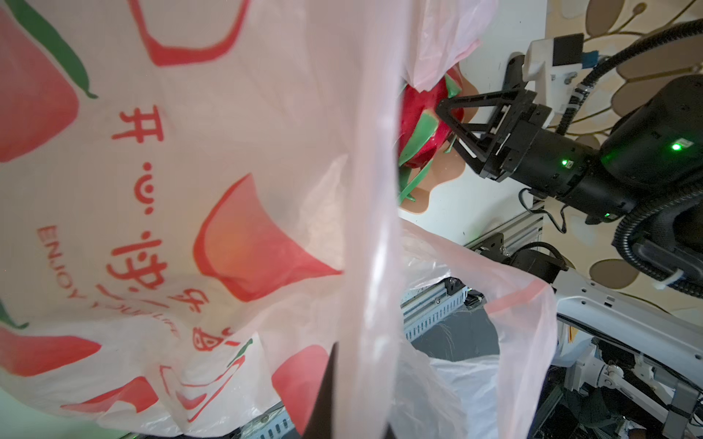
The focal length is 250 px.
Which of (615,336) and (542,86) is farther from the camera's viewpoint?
(615,336)

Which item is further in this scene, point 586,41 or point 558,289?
point 586,41

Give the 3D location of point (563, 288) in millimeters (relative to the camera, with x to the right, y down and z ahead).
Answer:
(320, 98, 367)

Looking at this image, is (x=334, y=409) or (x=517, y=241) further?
(x=517, y=241)

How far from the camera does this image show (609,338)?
34.0cm

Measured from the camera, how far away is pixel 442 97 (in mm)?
277

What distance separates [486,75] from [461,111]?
0.252m

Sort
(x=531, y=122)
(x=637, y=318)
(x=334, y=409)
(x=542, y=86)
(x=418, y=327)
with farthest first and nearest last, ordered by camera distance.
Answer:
(x=418, y=327) > (x=637, y=318) > (x=542, y=86) > (x=531, y=122) > (x=334, y=409)

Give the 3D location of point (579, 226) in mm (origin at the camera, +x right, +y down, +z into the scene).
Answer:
(579, 17, 619)

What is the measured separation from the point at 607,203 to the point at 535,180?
0.064 meters

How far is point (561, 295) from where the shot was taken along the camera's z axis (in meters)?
0.361

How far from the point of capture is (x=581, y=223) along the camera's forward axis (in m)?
0.614

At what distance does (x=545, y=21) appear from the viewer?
0.518 metres

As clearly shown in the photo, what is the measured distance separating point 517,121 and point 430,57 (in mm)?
106

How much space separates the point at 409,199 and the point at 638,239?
0.229 m

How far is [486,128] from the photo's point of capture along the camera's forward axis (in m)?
0.266

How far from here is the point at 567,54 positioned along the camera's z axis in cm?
26.2

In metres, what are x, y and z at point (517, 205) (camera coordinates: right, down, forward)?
(0.410, -0.032, 0.600)

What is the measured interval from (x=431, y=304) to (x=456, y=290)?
68mm

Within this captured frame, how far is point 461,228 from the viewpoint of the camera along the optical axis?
1.646ft

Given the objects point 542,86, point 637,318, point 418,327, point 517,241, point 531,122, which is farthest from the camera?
point 517,241

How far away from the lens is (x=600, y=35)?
1.656 feet

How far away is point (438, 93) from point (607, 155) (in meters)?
0.166
